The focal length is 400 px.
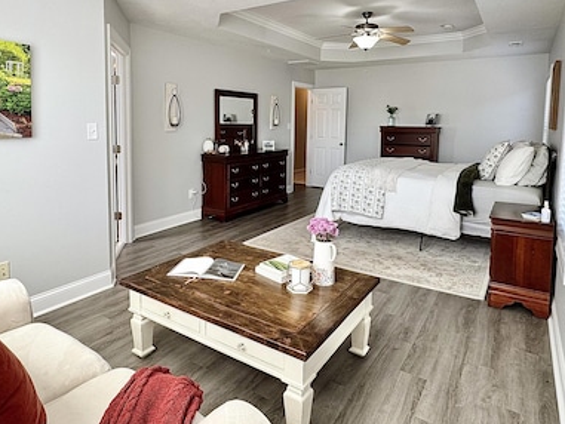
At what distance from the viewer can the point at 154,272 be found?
227 centimetres

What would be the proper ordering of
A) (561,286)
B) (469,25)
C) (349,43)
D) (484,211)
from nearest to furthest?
(561,286)
(484,211)
(469,25)
(349,43)

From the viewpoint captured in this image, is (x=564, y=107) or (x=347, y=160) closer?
(x=564, y=107)

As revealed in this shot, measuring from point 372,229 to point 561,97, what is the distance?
2.32 m

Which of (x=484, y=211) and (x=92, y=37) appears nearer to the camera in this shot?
(x=92, y=37)

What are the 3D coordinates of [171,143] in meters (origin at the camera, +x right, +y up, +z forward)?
(-1.37, 0.87, 4.74)

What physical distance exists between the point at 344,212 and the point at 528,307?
1.99 metres

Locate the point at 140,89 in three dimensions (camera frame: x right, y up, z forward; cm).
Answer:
(-159, 138, 420)

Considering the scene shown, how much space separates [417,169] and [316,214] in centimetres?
133

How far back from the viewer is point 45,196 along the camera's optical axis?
2.66 meters

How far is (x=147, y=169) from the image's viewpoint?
4.50 metres

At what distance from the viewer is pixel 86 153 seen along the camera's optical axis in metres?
2.86

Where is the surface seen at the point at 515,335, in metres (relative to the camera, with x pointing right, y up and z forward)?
(1.44, -0.74, 2.64)

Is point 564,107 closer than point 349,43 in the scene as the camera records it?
Yes

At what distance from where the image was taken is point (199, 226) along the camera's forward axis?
500cm

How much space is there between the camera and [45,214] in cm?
268

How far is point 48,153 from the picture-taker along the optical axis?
2.61 m

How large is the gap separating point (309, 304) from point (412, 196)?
8.31 ft

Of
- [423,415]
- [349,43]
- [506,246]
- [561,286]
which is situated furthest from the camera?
[349,43]

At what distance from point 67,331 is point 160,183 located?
93.6 inches

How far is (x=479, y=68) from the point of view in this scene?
19.8 ft

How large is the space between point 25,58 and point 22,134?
483 millimetres

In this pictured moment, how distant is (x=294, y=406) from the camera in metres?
1.76
